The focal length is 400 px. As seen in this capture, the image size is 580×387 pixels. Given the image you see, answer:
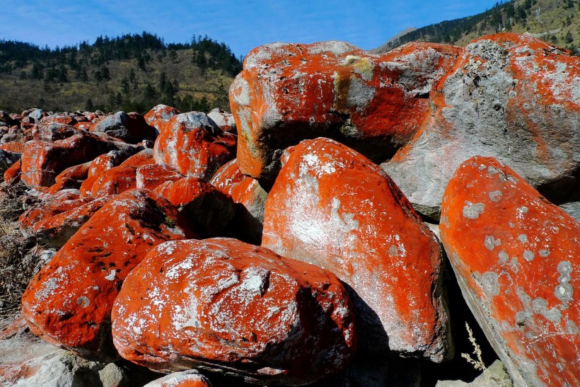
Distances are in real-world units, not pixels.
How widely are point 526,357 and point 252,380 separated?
63.5 inches

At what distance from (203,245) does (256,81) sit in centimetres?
203

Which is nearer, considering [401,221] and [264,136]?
[401,221]

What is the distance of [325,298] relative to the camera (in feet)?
7.97

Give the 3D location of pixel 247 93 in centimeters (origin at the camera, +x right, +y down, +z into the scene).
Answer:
(-46, -107, 429)

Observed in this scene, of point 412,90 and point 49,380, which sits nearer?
point 49,380

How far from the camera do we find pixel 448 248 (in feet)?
9.46

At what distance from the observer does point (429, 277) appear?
2744mm

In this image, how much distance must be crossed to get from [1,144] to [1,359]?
1201 centimetres

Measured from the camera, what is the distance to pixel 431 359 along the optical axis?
2717 millimetres

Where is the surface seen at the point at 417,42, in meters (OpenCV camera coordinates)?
(1.33, -1.57, 4.16)

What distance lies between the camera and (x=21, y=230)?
4824 millimetres

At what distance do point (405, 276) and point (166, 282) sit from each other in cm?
157

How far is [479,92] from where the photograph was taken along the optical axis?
356cm

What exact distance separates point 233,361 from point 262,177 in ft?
8.22

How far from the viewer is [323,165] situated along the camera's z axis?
3.21 m

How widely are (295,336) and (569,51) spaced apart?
11.1 feet

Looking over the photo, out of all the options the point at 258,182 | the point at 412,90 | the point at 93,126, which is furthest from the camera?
the point at 93,126

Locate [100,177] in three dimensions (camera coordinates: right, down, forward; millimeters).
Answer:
(-2790, -239, 5859)

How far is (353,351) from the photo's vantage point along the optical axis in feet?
8.22

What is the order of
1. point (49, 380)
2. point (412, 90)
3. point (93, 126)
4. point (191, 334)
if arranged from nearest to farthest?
1. point (191, 334)
2. point (49, 380)
3. point (412, 90)
4. point (93, 126)

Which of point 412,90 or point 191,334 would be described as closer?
point 191,334

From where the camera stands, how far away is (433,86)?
393 cm
